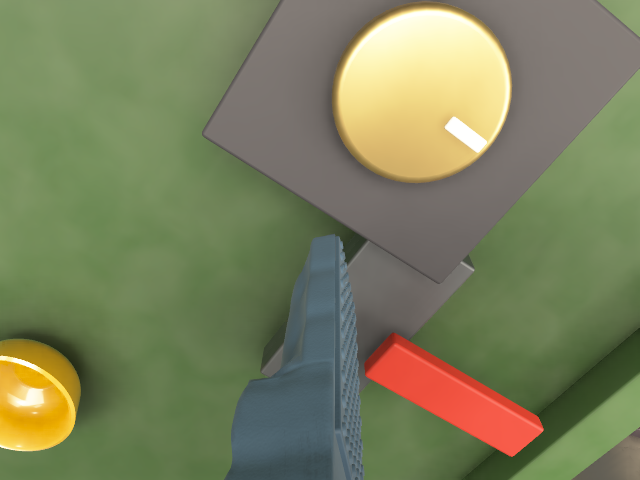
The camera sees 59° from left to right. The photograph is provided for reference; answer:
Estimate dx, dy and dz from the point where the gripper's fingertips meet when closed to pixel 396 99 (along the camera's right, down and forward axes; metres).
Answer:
(0.019, -0.067, 0.015)

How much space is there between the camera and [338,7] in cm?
21.3

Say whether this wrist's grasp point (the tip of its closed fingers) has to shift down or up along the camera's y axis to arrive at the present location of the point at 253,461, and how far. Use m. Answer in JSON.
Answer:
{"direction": "down", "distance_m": 0.031}

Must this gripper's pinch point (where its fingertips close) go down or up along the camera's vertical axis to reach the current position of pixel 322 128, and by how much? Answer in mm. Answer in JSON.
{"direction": "up", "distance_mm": 59}

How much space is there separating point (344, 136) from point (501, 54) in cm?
6.6

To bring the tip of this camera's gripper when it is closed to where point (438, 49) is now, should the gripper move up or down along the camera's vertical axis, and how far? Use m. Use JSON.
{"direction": "up", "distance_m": 0.083}

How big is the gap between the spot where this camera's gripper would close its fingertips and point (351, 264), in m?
0.104

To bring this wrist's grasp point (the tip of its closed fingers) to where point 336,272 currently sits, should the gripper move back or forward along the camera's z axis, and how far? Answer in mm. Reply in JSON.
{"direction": "back", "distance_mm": 30}

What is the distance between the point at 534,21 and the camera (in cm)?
21.4

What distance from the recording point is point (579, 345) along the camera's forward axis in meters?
0.375

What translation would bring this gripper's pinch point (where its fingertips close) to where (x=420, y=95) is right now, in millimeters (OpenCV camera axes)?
(28, -68, 14)

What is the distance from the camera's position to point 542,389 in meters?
0.393

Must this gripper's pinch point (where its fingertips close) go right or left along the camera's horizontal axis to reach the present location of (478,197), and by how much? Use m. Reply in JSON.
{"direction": "right", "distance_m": 0.059}

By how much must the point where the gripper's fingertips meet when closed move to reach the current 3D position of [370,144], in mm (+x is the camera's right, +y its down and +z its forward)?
(10, -51, 24)

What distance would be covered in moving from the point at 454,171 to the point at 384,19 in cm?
6.6

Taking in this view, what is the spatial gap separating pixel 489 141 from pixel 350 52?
0.215 ft

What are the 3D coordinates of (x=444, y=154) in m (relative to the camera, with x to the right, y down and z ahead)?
(0.050, -0.034, 0.228)

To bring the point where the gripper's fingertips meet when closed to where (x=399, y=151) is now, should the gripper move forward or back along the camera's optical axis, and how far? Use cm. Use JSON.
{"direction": "forward", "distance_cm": 2.5}

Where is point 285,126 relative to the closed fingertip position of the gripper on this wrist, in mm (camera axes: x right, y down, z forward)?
(-25, -60, 31)

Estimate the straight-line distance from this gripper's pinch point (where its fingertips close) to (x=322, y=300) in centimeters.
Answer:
4.6
